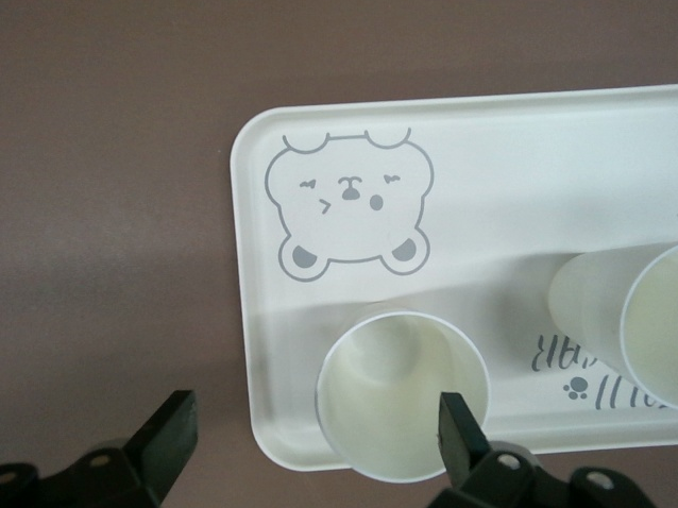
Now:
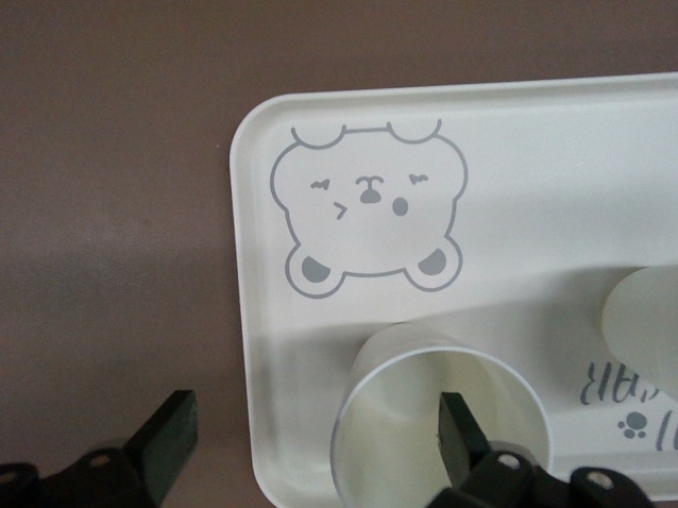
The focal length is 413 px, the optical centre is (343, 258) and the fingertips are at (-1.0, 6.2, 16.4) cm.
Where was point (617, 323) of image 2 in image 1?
[562, 301]
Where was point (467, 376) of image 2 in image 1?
[433, 349]
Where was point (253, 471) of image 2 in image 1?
[252, 432]
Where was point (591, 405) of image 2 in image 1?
[541, 371]
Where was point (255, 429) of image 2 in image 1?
[253, 395]
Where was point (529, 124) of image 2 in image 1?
[486, 132]
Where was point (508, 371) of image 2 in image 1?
[468, 344]
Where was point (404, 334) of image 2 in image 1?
[379, 311]
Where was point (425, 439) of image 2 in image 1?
[398, 402]
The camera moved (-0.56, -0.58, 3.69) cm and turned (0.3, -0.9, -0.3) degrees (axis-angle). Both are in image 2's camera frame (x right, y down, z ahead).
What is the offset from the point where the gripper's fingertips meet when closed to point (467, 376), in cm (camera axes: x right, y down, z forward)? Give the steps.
In image 1: (433, 349)
Lens distortion: small
Without the rotation = (433, 349) rotated by (-0.3, 0.9, 0.3) degrees = (439, 352)
Shift in x = 439 - 467 = -28 px
Pixels from centre = 439 - 343 = 96 px
Depth = (focal length * move right - pixels from centre * move ahead) / shift = (413 * (-0.56) - 96 * 3.69) / (-28) = (-231.28 - 354.24) / (-28) = -585.52 / (-28) = 20.9 cm
Right of the camera = (x - centre x) * depth / focal length = (467 - 343) * 20.9 / 413 = 6.3 cm
Down from the camera = (y - centre y) * depth / focal length = (376 - 258) * 20.9 / 413 = 6.0 cm
Offset = (right, down, depth) - fingertips = (6.3, 6.0, 20.9) - (-1.0, 6.2, 16.4) = (7.3, -0.2, 4.5) cm
Would the fingertips close on that exact spot? no
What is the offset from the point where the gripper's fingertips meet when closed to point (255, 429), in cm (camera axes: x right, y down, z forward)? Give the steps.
In image 1: (253, 395)
Lens distortion: small
Without the rotation = (253, 395) rotated by (-0.3, 0.9, 0.3) degrees = (259, 396)
Shift in y = 396 - 429 = -33 px
Pixels from centre = 396 - 258 = 138 px
Depth = (focal length * move down - pixels from centre * move ahead) / shift = (413 * (-0.58) - 138 * 3.69) / (-33) = (-239.54 - 509.22) / (-33) = -748.76 / (-33) = 22.7 cm
Right of the camera = (x - centre x) * depth / focal length = (255 - 343) * 22.7 / 413 = -4.8 cm
Down from the camera = (y - centre y) * depth / focal length = (429 - 258) * 22.7 / 413 = 9.4 cm
Offset = (right, down, depth) - fingertips = (-4.8, 9.4, 22.7) - (-1.0, 6.2, 16.4) = (-3.8, 3.2, 6.3) cm
Would the fingertips close on that exact spot? no
